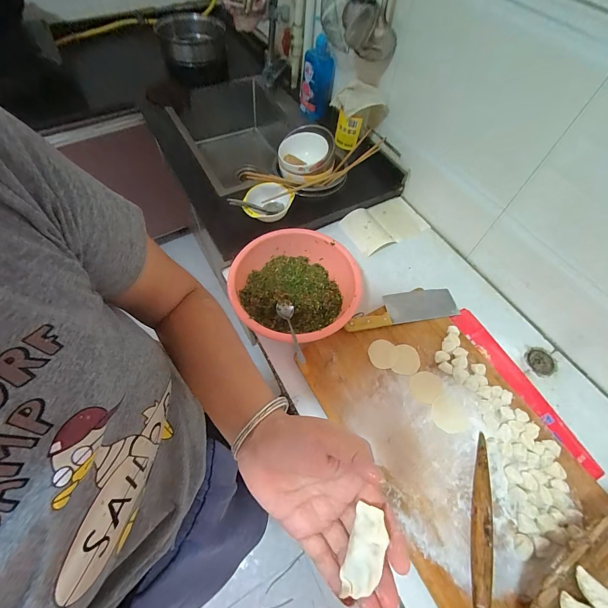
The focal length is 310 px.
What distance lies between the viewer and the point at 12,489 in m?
0.178

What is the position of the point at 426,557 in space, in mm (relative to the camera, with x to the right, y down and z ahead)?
(203, 420, 507)

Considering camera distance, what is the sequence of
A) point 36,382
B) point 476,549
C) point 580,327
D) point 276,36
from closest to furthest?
point 36,382 → point 476,549 → point 580,327 → point 276,36

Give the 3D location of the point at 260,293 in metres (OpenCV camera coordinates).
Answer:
(-0.099, -0.025, 0.696)

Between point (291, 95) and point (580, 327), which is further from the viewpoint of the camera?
point (291, 95)

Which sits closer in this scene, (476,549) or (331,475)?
(331,475)

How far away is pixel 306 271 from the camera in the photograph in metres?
0.748

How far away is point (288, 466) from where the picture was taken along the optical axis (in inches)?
9.22

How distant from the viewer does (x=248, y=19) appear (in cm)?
101.4

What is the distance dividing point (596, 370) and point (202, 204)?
1.202 m

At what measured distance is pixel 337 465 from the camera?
228mm

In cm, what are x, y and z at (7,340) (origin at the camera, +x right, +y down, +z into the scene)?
(-16.6, 2.0, 17.1)

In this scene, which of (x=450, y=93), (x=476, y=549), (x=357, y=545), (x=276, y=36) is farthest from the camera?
(x=276, y=36)

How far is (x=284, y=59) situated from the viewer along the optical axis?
3.748ft

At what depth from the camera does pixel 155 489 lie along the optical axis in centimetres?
30.0

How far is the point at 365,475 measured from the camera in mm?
213

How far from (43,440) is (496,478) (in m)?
0.678

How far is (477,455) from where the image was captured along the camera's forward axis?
0.566m

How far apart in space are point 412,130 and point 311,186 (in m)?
0.373

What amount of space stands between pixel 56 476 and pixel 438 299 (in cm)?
74.1

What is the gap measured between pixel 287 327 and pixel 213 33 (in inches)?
51.43

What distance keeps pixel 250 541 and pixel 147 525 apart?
39.7cm

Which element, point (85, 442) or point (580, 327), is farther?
point (580, 327)
